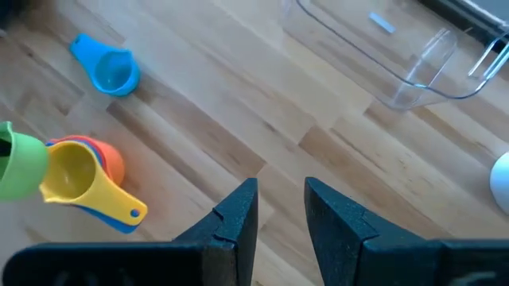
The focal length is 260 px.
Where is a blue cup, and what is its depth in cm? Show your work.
Location: (108, 63)
Edges: (95, 88), (110, 47)
Apparent size = √((110 - 95)² + (88 - 47)²) = 44 px
Real size ≈ 6.0 cm
Depth = focal length × real size / apparent size = 260 × 6.0 / 44 = 35.5 cm
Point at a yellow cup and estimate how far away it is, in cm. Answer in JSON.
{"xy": [78, 186], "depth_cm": 32.6}
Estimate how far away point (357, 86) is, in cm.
36.2
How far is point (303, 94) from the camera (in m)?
0.363
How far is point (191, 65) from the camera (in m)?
0.374
